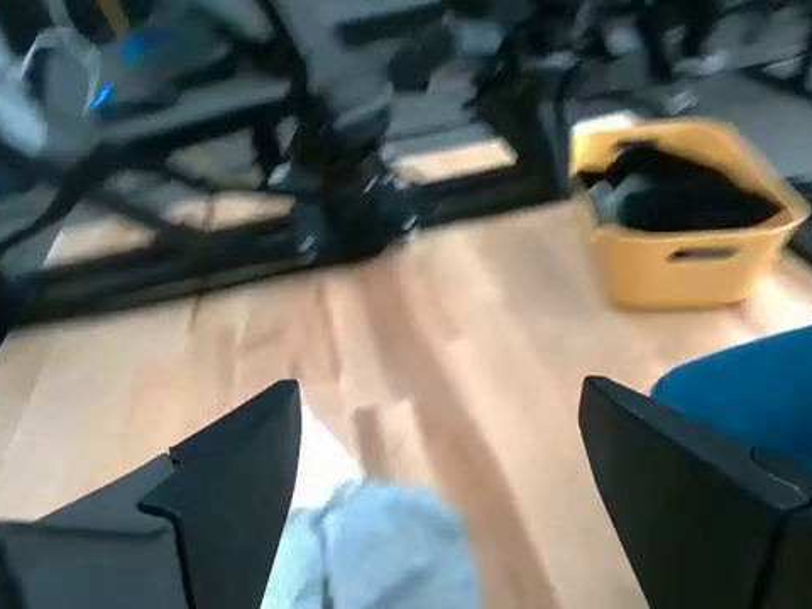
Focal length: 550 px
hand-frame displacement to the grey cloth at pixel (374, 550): Left by 2.5 centimetres, down by 17.0 centimetres, forward by 13.2 centimetres
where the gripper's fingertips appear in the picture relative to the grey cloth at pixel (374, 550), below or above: Above
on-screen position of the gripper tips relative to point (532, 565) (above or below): Above
